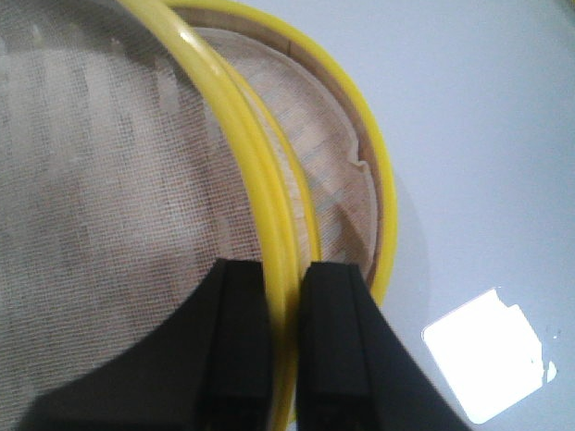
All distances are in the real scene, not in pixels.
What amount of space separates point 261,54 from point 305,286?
0.185 metres

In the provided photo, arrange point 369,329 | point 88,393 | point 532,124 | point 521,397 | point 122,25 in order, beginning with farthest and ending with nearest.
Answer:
point 532,124 → point 521,397 → point 122,25 → point 369,329 → point 88,393

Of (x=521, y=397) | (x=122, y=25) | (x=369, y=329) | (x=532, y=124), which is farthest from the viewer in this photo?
(x=532, y=124)

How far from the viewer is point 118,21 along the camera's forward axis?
0.492 feet

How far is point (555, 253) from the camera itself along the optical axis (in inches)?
10.75

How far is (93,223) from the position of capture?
0.161m

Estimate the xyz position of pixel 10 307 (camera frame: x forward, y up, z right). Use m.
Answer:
(0.166, -0.033, -0.100)

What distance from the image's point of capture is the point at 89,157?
0.527 feet

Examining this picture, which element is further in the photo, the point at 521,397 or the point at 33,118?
the point at 521,397

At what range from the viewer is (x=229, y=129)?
0.339 ft

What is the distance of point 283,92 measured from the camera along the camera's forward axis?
10.12 inches

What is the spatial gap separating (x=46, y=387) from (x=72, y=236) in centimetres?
5.4

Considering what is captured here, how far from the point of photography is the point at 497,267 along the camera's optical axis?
0.272 m

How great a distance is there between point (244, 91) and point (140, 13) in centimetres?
7.0

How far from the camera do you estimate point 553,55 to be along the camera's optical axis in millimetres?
291

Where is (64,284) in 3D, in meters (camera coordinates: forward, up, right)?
(0.164, -0.024, -0.079)

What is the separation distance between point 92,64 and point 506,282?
9.63 inches

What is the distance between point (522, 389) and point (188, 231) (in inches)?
8.58

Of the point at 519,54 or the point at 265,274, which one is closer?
the point at 265,274

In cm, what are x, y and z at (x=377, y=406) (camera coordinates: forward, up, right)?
(7.1, -2.9, 1.4)

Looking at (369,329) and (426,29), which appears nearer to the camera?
(369,329)

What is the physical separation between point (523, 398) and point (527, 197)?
115mm

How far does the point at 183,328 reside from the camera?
84 millimetres
